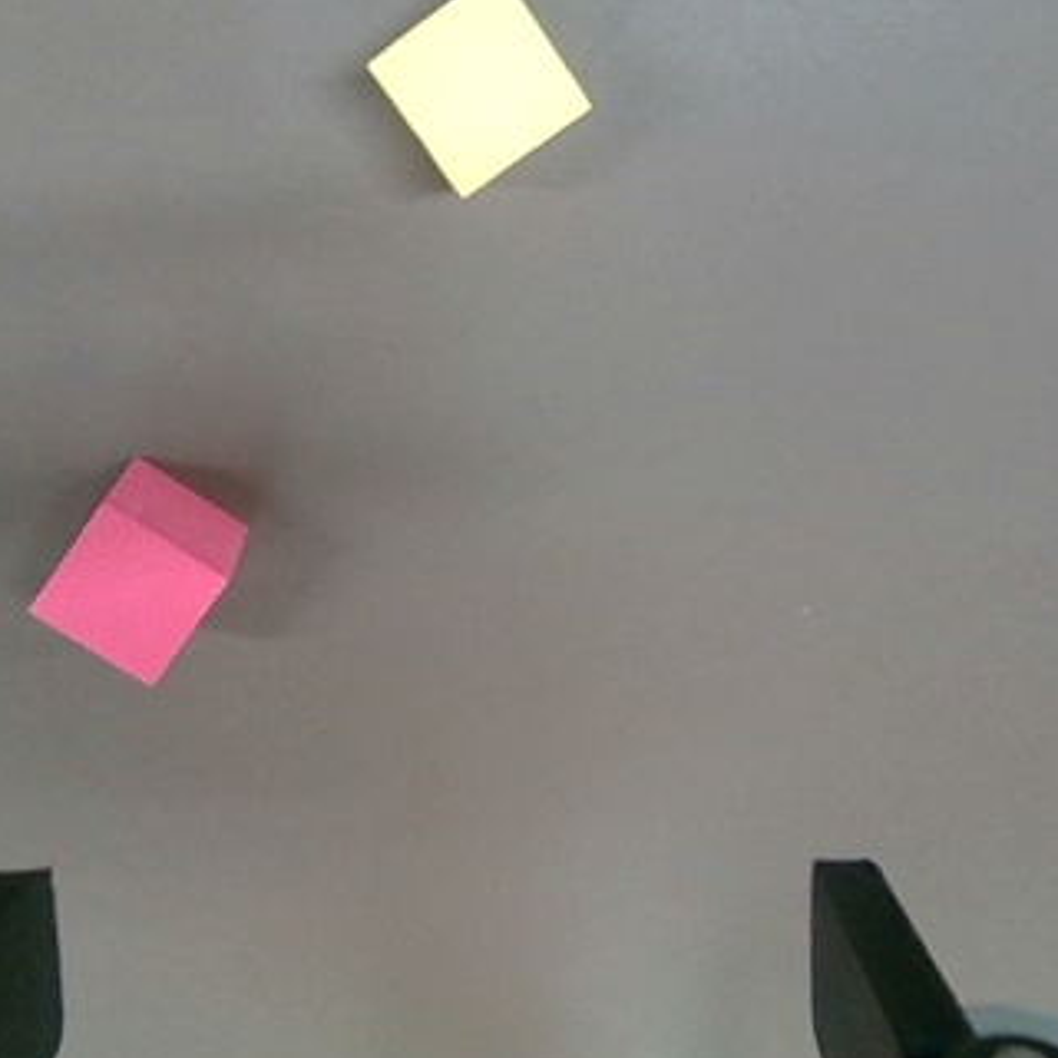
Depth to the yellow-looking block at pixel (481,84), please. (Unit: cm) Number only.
47.9

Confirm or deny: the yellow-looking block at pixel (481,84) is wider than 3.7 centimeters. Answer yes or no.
Yes

